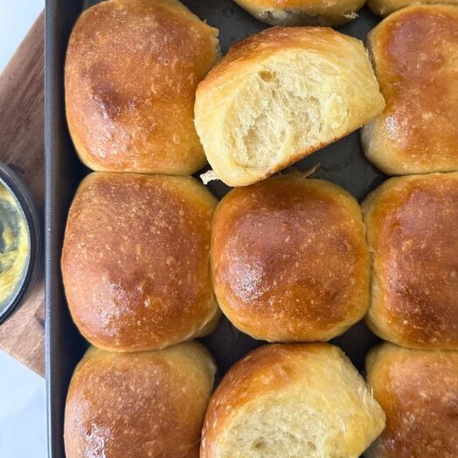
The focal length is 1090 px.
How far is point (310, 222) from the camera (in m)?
0.505
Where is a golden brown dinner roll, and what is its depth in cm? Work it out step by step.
Position in the image: (282, 101)
Edges: (202, 142), (366, 56)
Apparent size = √((366 - 202)² + (142 - 56)²) = 185 px
Real size ≈ 8.1 cm
Distance from the camera = focal length × real size / apparent size = 1090 × 8.1 / 185 = 47.7 cm
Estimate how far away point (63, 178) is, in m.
0.532
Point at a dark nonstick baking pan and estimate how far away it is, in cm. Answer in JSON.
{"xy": [336, 162], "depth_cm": 55.7}
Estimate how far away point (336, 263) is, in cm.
50.4
